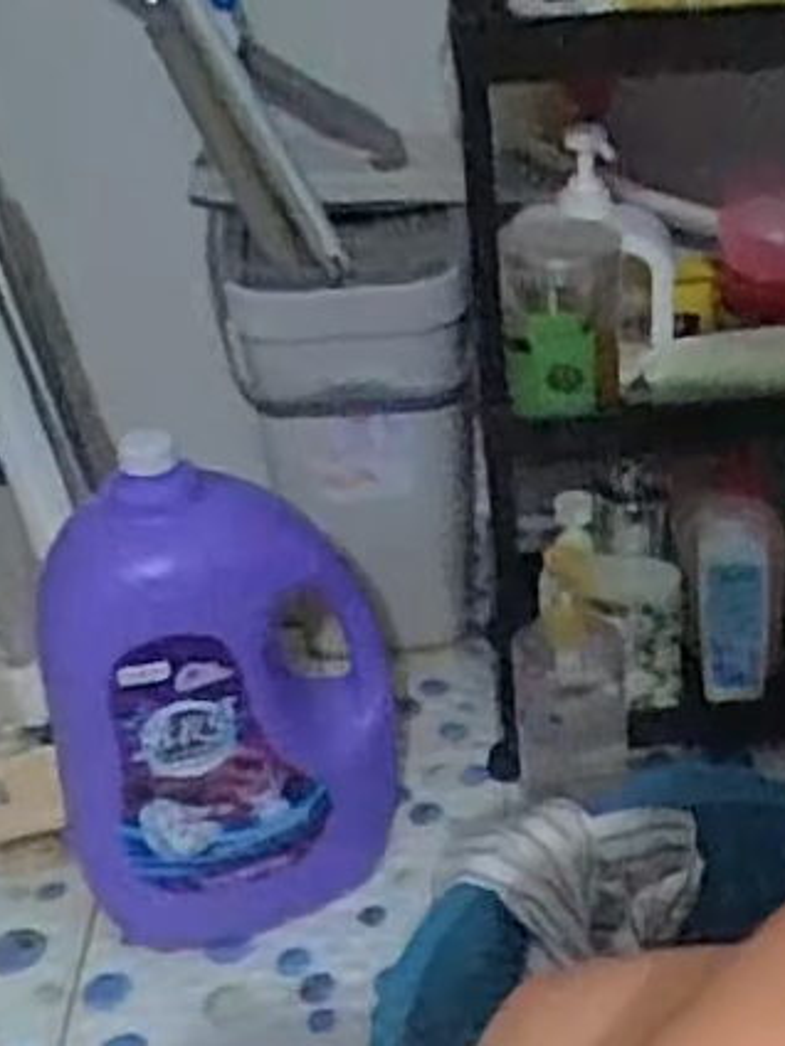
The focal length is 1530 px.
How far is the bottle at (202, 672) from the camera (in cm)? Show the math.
Edge pixels: (162, 430), (162, 947)
Physical size ≈ 34.3 cm
Apparent size = 947 − 430 = 517 px
Depth = focal length × physical size ÷ apparent size = 1530 × 34.3 ÷ 517 = 101.5 cm
